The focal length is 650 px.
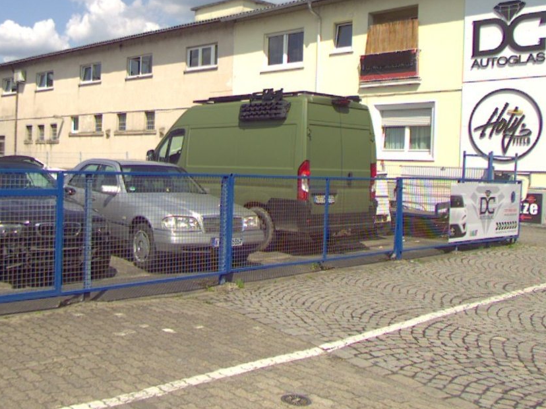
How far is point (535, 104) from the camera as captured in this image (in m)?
19.5

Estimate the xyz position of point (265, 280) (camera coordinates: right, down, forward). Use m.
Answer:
(-0.11, 0.90, 8.22)

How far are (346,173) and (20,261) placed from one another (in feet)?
19.5

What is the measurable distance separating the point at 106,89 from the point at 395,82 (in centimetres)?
1600

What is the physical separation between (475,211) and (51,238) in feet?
29.3

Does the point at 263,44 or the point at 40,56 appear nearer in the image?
the point at 263,44

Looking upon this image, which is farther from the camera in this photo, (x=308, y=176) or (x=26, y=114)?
(x=26, y=114)

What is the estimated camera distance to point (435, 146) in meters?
21.4

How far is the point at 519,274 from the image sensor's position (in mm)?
9999

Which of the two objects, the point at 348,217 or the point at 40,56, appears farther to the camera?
the point at 40,56

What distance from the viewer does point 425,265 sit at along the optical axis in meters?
10.2

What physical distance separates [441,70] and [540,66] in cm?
281

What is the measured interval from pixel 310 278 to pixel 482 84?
1373 centimetres

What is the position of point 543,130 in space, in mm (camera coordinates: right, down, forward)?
(7247, -1979, 19404)

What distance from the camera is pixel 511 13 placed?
19681mm

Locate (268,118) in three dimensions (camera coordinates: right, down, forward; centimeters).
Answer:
(-10, -136, 1082)

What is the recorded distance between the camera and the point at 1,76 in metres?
39.4

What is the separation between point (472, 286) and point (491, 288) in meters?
0.22

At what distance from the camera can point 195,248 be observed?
27.2 ft

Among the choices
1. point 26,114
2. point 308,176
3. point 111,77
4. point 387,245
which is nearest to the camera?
point 308,176

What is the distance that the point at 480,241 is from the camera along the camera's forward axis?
14.1m

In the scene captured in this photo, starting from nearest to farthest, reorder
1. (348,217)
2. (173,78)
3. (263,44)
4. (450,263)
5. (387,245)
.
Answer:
(348,217), (450,263), (387,245), (263,44), (173,78)

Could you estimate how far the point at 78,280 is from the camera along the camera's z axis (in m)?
7.62
